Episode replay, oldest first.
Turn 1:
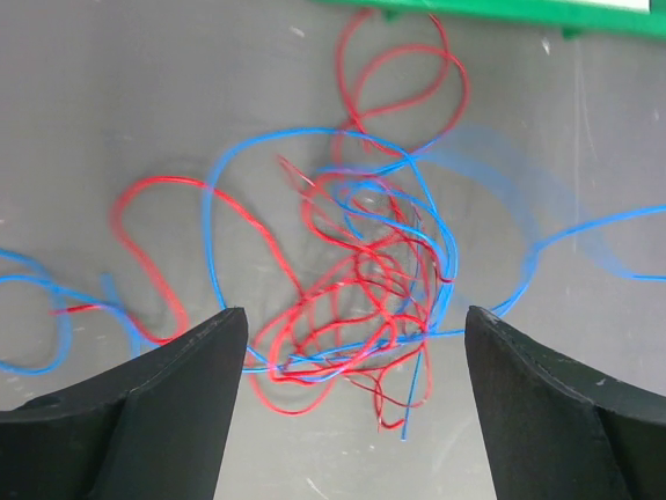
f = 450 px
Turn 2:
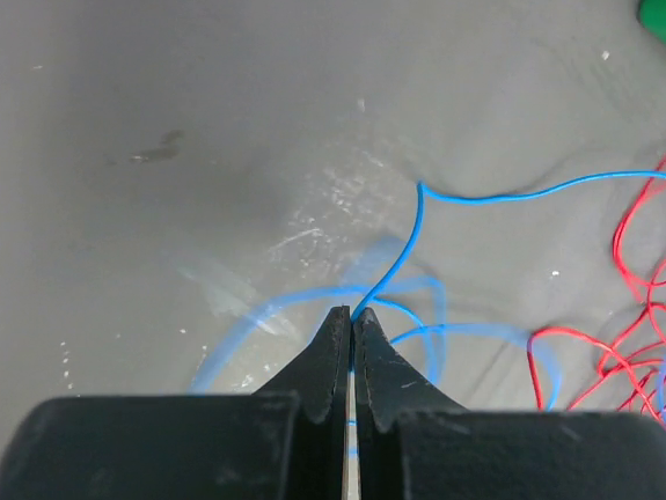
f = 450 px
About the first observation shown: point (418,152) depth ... 292mm
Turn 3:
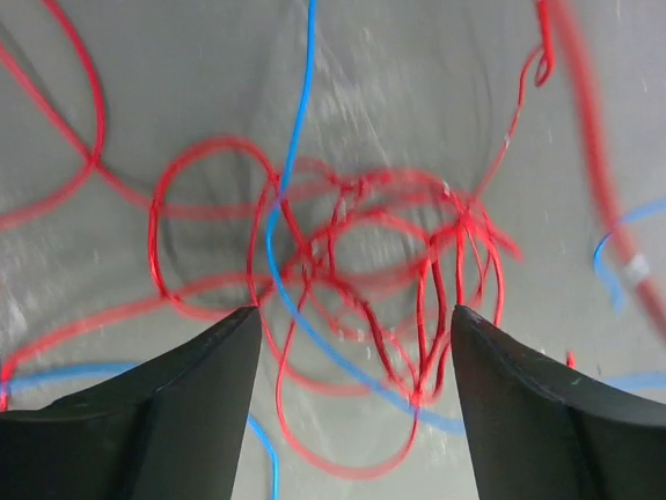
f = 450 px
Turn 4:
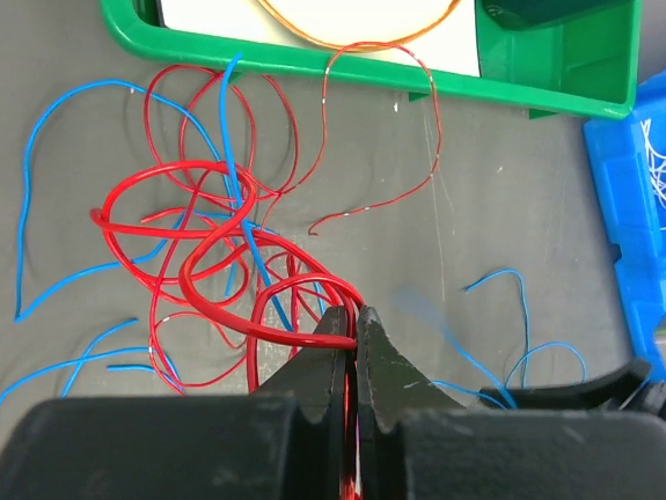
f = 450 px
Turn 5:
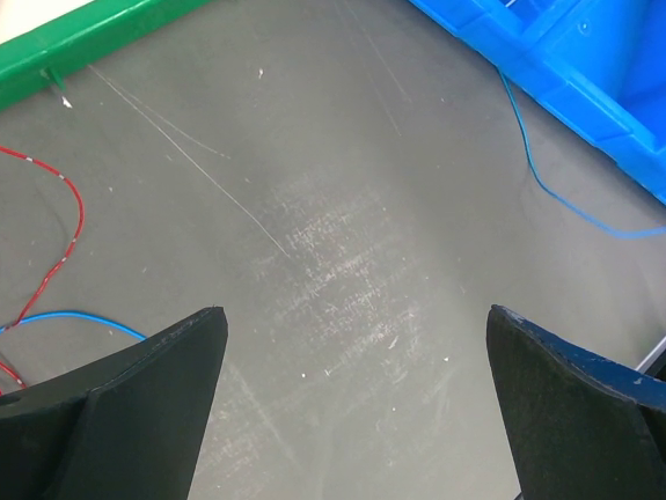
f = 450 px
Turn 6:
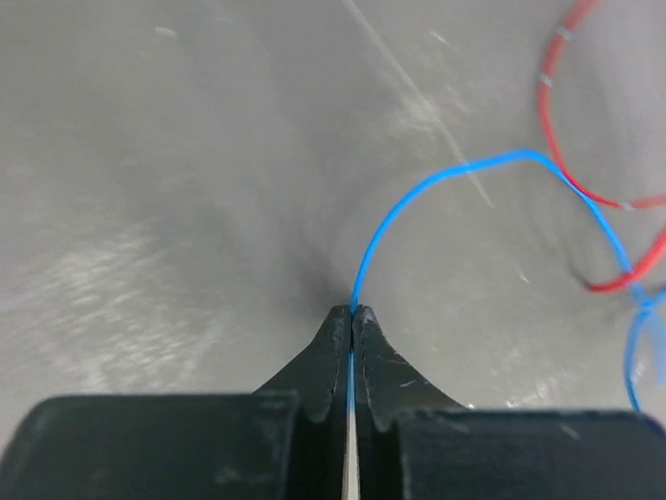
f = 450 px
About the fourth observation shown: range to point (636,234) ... 403mm
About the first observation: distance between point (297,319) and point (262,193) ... 85mm
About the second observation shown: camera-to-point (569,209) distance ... 220mm
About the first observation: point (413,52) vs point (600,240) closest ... Point (413,52)
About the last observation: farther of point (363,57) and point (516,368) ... Point (516,368)
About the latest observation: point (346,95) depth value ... 136mm
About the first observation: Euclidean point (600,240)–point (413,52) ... 209mm
